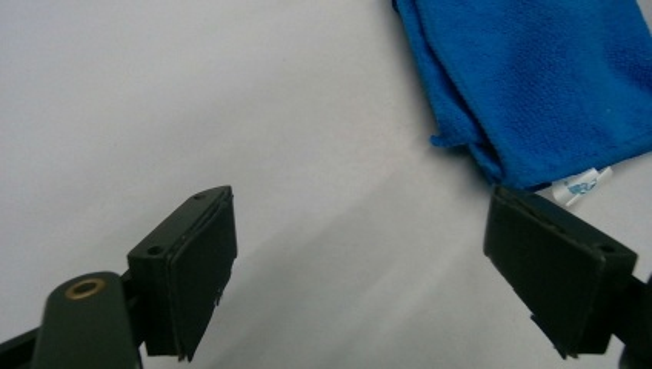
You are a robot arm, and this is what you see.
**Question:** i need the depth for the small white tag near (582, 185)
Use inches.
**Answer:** 6.1

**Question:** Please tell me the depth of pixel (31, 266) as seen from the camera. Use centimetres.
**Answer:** 12.0

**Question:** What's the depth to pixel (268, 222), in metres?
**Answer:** 0.136

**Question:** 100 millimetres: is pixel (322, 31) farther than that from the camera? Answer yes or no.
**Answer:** Yes.

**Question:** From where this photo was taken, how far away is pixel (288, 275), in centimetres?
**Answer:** 12.7

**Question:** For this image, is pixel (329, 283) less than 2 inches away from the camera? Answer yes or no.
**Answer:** No.

